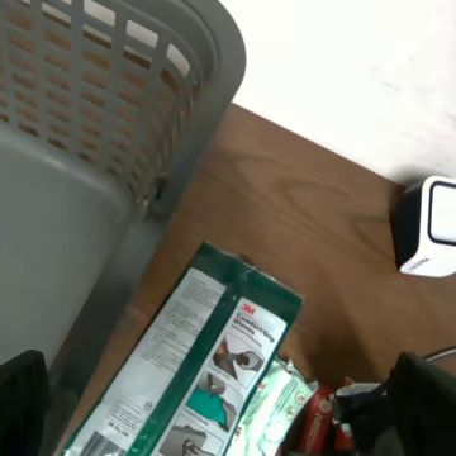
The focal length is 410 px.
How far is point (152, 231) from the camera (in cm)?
20.5
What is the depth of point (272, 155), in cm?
60.2
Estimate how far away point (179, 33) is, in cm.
27.9
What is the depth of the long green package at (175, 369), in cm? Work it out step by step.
Physical size ≈ 12.7 cm
Edges: (137, 344), (240, 414)
Size in pixels = √((240 - 137)² + (414 - 344)²) = 125 px
Depth = focal length · physical size / size in pixels = 410 · 12.7 / 125 = 41.7 cm
